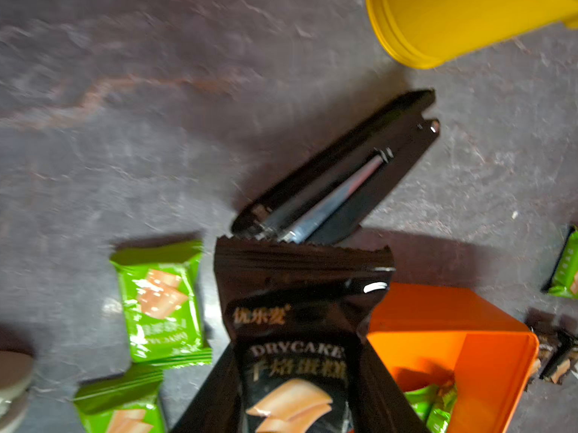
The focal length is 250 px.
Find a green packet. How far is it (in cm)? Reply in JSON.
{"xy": [157, 272], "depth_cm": 15.5}
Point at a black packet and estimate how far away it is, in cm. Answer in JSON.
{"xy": [290, 336], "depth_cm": 7.2}
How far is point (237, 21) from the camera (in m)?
0.150
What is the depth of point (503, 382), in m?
0.229
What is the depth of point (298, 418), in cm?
7.5
